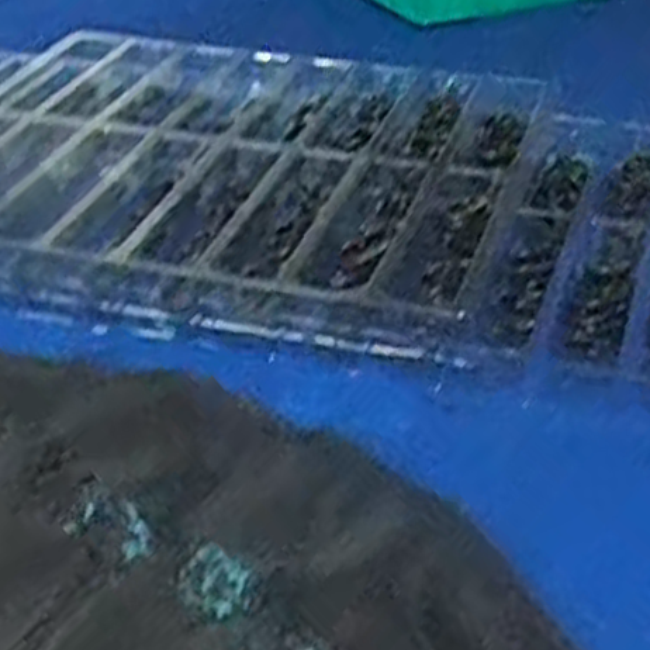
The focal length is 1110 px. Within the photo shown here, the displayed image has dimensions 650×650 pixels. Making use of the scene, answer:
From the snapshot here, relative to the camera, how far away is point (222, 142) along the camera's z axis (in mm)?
760

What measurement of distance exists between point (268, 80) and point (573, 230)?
302 mm

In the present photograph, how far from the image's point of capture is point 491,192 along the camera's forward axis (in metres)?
0.72

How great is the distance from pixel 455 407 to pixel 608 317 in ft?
0.39

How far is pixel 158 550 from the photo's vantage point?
528 mm

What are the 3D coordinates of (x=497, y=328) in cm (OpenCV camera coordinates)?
(10.5, 0.2, 67.3)

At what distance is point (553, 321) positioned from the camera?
659 mm

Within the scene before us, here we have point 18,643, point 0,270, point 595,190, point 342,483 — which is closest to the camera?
point 18,643

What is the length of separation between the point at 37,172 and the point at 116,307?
0.579 ft

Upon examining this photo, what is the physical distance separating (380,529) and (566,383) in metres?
0.16

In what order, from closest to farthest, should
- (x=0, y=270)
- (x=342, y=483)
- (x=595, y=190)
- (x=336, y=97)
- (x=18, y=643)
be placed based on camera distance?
(x=18, y=643) < (x=342, y=483) < (x=0, y=270) < (x=595, y=190) < (x=336, y=97)

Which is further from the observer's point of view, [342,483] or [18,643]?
[342,483]

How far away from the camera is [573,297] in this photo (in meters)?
0.69

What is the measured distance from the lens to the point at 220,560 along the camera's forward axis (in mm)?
519

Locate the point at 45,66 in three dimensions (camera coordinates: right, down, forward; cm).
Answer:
(-24.7, -22.8, 97.6)

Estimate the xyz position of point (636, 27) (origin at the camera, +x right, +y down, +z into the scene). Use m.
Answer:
(0.352, -0.336, 1.225)

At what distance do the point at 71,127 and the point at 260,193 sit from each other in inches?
6.84

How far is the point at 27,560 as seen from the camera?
531 mm

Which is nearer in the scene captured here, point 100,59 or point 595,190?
point 595,190

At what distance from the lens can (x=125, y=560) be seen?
0.53 metres

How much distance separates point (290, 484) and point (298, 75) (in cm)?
43.4

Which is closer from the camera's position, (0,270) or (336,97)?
(0,270)

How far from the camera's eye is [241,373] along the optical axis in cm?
68.6
